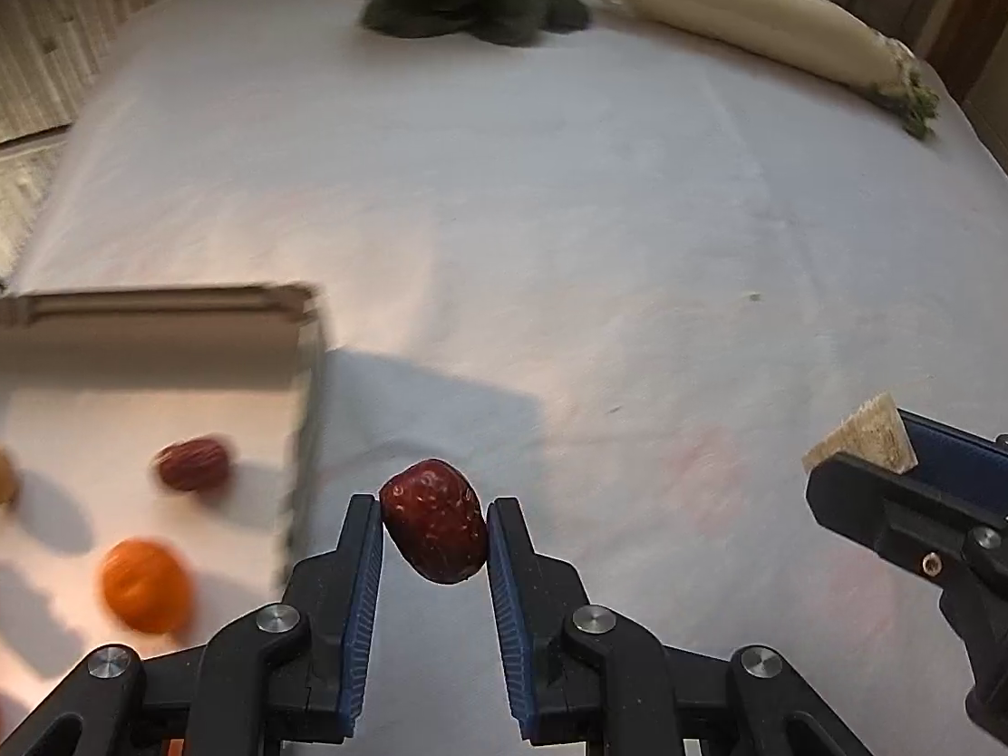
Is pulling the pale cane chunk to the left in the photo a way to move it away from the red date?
No.
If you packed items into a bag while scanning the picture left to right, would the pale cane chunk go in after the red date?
Yes.
